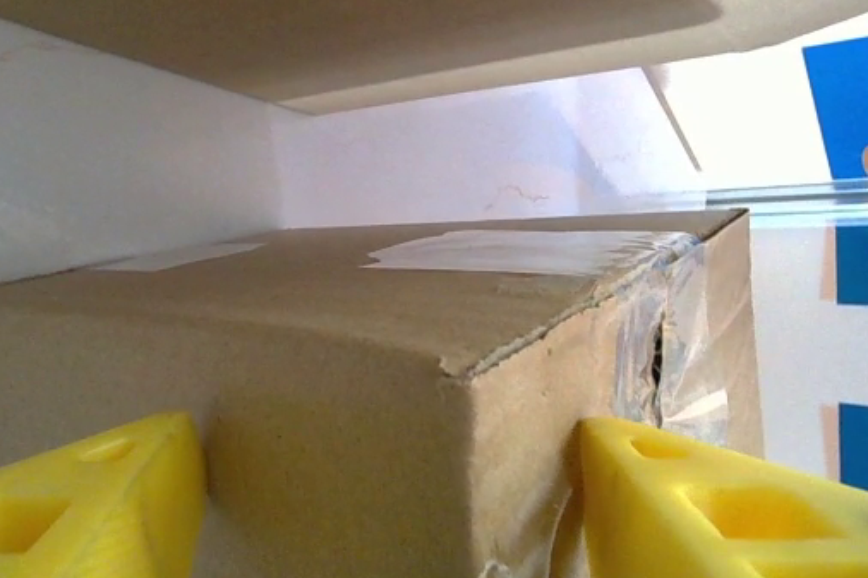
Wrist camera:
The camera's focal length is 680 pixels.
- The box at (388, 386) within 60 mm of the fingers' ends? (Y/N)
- Y.
